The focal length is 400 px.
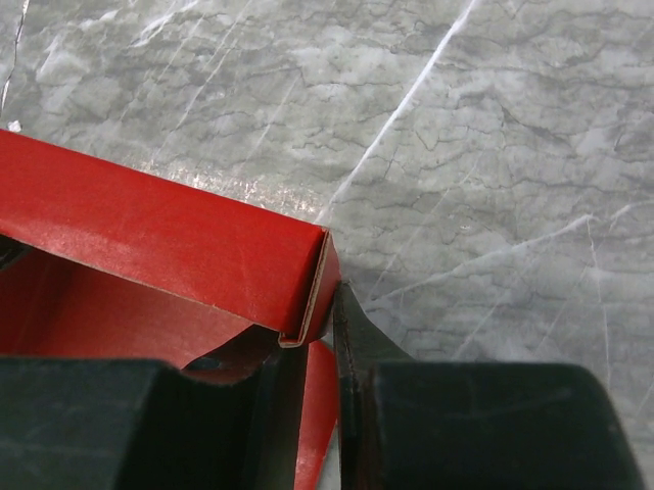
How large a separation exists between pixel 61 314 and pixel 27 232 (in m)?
0.098

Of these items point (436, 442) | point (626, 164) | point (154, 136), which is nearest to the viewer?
point (436, 442)

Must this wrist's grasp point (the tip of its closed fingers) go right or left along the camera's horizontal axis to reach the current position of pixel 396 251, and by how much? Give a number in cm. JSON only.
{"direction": "right", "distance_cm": 3.0}

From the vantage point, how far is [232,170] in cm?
16.7

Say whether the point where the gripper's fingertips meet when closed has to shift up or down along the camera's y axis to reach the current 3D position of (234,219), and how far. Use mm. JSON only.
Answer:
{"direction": "up", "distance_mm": 23}

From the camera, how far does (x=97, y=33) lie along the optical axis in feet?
0.581

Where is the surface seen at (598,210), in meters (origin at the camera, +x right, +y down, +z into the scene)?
(0.100, -0.012, 0.151)

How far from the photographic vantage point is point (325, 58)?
16.5cm

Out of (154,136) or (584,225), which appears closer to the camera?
(584,225)

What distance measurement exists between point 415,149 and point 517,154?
39 millimetres

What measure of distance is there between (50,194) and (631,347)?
0.625 ft

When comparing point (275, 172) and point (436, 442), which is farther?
point (275, 172)

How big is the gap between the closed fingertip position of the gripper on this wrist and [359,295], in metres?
0.018

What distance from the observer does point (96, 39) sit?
0.177 m

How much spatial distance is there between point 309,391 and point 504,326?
0.079 metres

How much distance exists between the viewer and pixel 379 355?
0.081 m

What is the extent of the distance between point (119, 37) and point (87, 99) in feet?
0.101

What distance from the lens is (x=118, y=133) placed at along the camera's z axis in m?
0.174

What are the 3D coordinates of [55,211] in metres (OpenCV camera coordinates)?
(-0.063, -0.007, 0.089)

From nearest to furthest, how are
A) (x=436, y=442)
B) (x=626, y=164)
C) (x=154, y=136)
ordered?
(x=436, y=442)
(x=626, y=164)
(x=154, y=136)

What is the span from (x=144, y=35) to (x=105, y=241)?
13.1 centimetres

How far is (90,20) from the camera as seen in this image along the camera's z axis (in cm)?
17.8

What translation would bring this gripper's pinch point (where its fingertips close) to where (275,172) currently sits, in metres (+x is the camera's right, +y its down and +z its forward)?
(-0.019, -0.048, 0.016)

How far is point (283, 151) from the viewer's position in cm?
16.5

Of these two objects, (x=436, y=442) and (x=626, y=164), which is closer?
(x=436, y=442)

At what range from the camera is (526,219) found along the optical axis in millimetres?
154

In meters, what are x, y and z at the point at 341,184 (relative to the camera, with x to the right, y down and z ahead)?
(0.003, -0.024, 0.162)
